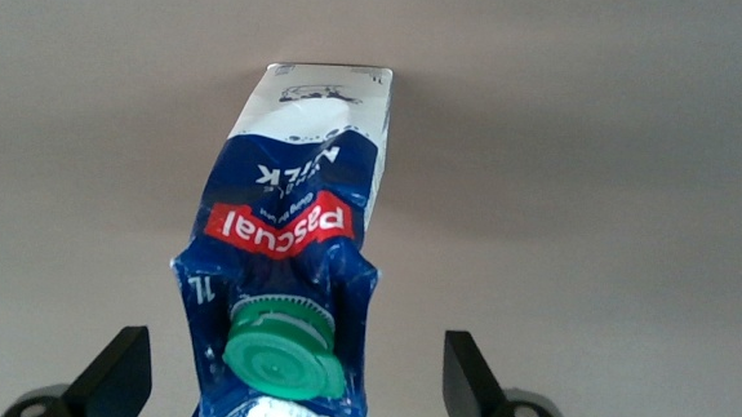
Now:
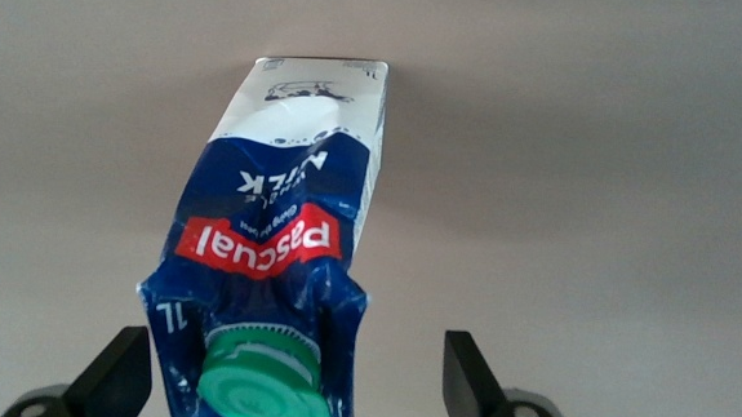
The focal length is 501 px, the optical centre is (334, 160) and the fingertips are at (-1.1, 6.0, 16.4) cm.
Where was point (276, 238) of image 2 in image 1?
[294, 223]
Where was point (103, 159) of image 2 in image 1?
[119, 159]
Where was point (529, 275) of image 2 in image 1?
[527, 276]
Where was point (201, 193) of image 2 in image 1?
[224, 183]
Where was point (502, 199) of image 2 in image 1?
[501, 201]
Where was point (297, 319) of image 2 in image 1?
[315, 292]
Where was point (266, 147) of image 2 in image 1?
[281, 144]
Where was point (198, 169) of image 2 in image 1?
[219, 162]
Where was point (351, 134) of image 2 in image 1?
[361, 132]
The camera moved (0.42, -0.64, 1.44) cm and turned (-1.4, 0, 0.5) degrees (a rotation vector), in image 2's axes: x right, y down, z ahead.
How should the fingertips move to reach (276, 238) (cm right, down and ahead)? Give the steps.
In image 1: (294, 223)
Lens distortion: small
With the camera's turn undone = (294, 223) rotated by (1.4, 0, -0.5) degrees = (295, 211)
Disparity in y = 211 - 238 = -27 px
Pixels from centre = 211 - 160 = 51 px
Depth = (focal length * move down - pixels from centre * move ahead) / disparity = (501 * (-0.64) - 51 * 1.44) / (-27) = (-320.64 - 73.44) / (-27) = -394.08 / (-27) = 14.6 cm
Right of the camera = (x - centre x) * depth / focal length = (276 - 334) * 14.6 / 501 = -1.7 cm
Down from the camera = (y - centre y) * depth / focal length = (238 - 160) * 14.6 / 501 = 2.3 cm
Offset = (right, down, depth) - fingertips = (-1.7, 2.3, 14.6) - (-1.1, 6.0, 16.4) = (-0.6, -3.7, -1.8) cm
Would closing now pinch that exact spot? no
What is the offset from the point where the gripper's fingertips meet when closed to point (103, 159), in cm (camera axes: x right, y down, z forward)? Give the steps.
In image 1: (119, 159)
Lens distortion: small
With the camera's turn undone = (119, 159) rotated by (1.4, 0, -0.5) degrees = (119, 149)
Disparity in x = 119 - 103 = 16 px
Pixels from centre = 119 - 334 = -215 px
Depth = (focal length * move right - pixels from centre * move ahead) / disparity = (501 * 0.42 - (-215) * 1.44) / 16 = (210.42 - (-309.6)) / 16 = 520.02 / 16 = 32.5 cm
Right of the camera = (x - centre x) * depth / focal length = (103 - 334) * 32.5 / 501 = -15.0 cm
Down from the camera = (y - centre y) * depth / focal length = (159 - 160) * 32.5 / 501 = -0.1 cm
Offset = (right, down, depth) - fingertips = (-15.0, -0.1, 32.5) - (-1.1, 6.0, 16.4) = (-13.9, -6.1, 16.1) cm
Would closing now pinch that exact spot? no
